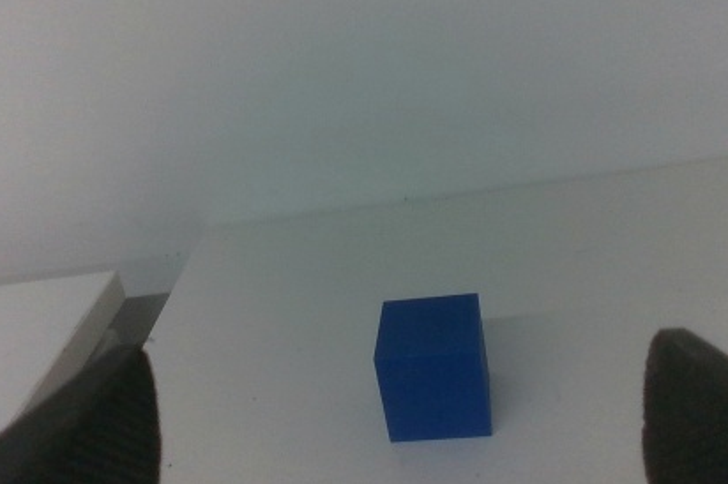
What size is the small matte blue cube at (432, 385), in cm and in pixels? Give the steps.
Actual span ≈ 6.8 cm
Endpoints: (425, 299), (437, 438)
Span in the image = √((437 − 425)² + (438 − 299)²) = 140 px
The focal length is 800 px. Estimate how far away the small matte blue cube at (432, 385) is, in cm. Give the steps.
Depth = focal length × actual span / span in the image = 800 × 6.8 / 140 = 38.9 cm
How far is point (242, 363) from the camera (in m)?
0.482
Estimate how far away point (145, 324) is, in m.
0.625
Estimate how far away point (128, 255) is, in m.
0.684
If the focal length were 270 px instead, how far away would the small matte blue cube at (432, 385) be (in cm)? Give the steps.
Depth = focal length × actual span / span in the image = 270 × 6.8 / 140 = 13.1 cm
